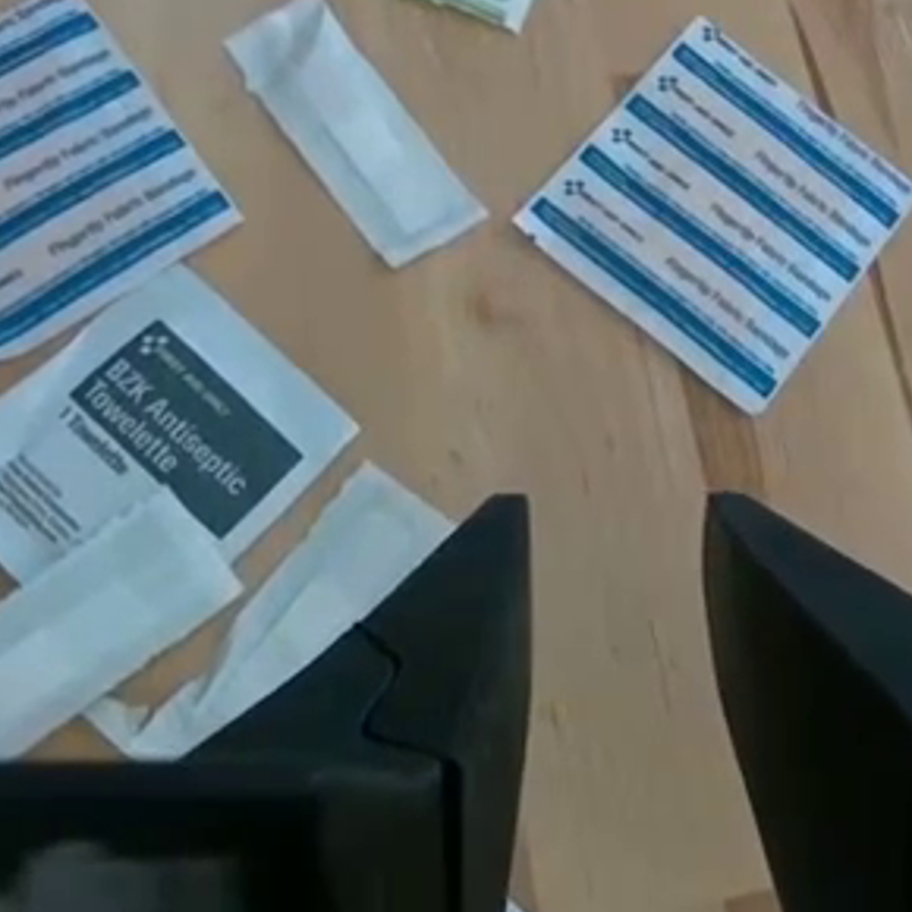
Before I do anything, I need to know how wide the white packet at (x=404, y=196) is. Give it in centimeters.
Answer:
Looks like 2.1 cm.
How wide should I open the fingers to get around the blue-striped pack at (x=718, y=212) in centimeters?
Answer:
It measures about 6.0 cm.
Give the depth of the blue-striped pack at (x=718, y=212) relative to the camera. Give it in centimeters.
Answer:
Around 20.5 cm.
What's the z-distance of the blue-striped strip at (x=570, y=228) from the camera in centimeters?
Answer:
Its depth is about 19.9 cm.
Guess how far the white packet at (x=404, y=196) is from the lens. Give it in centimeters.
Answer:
Looks like 19.7 cm.
